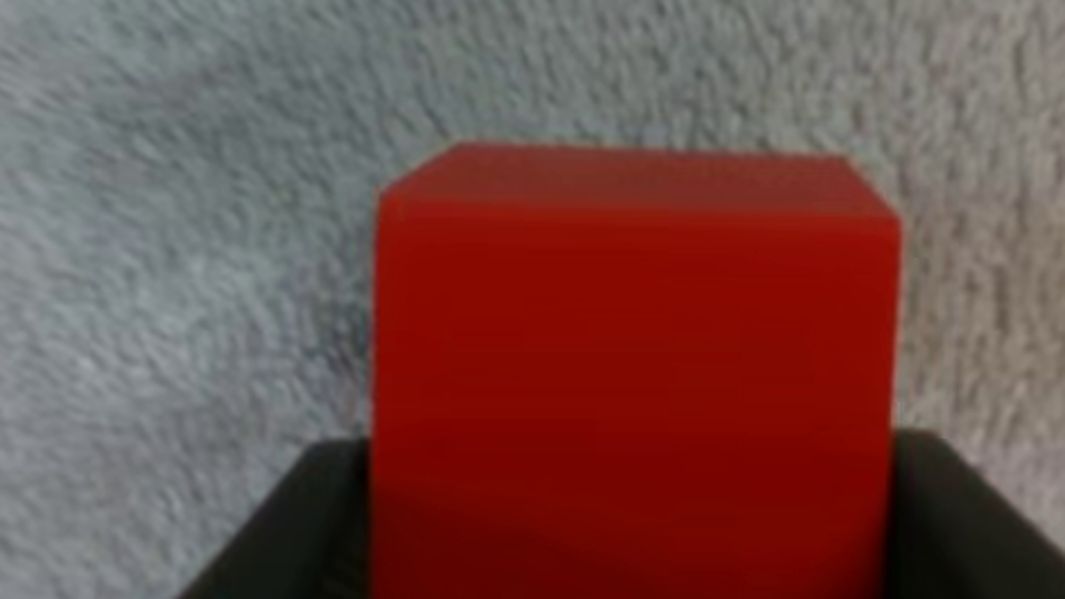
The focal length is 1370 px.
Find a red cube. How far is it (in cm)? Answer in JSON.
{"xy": [631, 464], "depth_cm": 10.6}
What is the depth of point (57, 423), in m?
0.17
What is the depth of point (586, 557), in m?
0.11
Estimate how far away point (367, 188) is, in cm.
15.9
